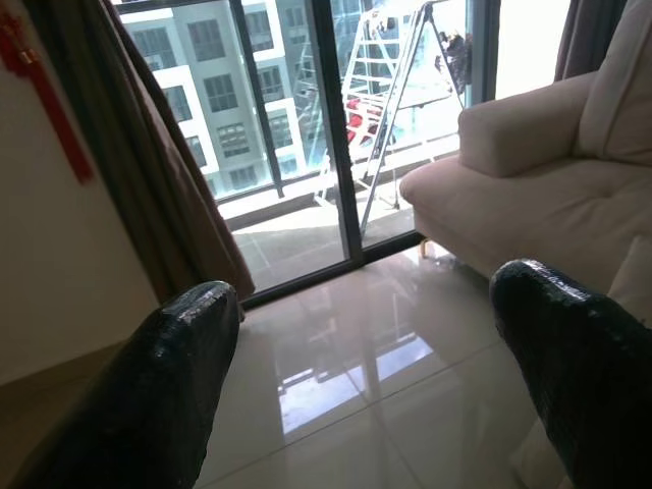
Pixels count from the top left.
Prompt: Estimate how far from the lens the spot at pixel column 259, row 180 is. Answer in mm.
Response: 1261

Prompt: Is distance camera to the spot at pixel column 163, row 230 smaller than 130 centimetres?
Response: Yes

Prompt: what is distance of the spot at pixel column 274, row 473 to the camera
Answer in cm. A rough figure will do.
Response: 86

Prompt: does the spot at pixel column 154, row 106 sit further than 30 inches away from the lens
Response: Yes

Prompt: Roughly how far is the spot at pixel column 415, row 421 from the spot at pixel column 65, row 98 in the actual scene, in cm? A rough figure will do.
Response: 106

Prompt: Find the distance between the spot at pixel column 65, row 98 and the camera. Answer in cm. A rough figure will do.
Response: 89

